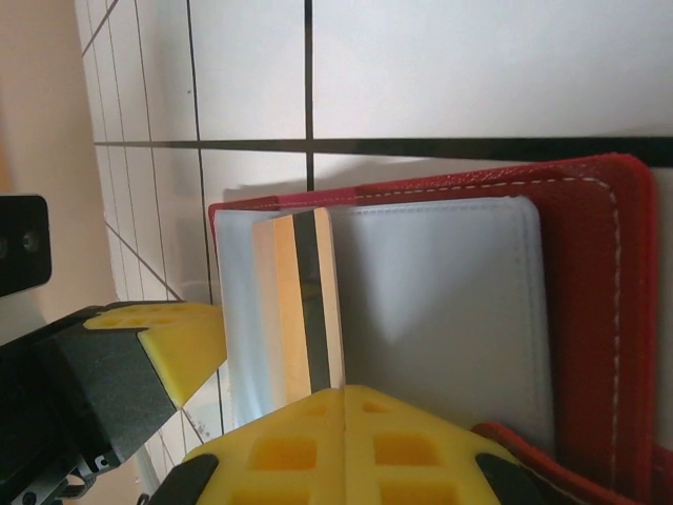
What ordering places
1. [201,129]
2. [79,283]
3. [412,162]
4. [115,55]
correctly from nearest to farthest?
[412,162] → [201,129] → [115,55] → [79,283]

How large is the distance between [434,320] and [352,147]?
49 millimetres

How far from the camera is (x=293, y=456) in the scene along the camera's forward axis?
0.233 ft

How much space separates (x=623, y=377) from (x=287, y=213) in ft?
0.283

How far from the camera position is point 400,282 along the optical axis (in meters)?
0.086

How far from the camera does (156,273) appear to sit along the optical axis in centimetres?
32.5

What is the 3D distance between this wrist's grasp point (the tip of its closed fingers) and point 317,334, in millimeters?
19

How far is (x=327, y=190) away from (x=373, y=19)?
0.043 m

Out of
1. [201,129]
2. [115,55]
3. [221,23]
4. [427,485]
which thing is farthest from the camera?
[115,55]

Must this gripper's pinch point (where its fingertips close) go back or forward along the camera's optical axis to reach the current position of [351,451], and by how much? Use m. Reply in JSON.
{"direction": "back", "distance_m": 0.029}

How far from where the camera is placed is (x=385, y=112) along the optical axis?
93 millimetres

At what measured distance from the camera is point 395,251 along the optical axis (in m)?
0.085

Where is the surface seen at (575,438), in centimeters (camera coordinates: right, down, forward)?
(3.7, 2.8, 6.4)

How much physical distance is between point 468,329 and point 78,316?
185 millimetres

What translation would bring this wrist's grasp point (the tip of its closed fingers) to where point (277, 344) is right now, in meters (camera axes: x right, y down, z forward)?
(-0.020, -0.008, 0.032)

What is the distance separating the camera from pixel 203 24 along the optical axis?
172 millimetres

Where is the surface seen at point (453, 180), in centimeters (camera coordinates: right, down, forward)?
(2.3, -1.5, 8.0)

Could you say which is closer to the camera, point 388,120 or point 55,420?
point 388,120

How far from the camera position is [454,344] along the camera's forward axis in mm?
77

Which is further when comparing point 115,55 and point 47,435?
point 115,55

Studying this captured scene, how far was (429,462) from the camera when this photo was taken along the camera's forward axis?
6.8 centimetres

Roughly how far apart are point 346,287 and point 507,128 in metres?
0.051

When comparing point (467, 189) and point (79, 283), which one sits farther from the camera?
point (79, 283)

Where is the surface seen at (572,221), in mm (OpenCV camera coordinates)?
(36, -5, 62)

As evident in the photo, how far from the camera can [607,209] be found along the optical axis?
5.8cm

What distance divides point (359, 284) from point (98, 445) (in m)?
0.146

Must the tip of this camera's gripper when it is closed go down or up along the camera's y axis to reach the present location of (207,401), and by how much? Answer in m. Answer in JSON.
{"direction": "down", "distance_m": 0.056}
